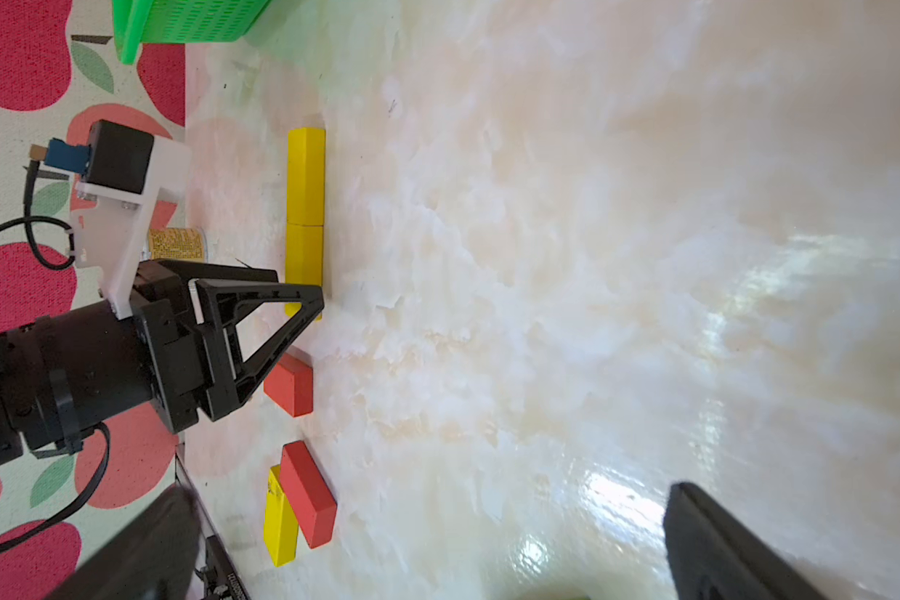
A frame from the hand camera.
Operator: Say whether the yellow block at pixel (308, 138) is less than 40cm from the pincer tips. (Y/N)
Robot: Y.
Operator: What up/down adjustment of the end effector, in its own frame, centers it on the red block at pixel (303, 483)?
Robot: 19.5cm down.
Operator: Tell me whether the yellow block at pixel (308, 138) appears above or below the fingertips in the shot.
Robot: Above.
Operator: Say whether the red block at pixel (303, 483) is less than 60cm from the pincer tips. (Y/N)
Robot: Y.
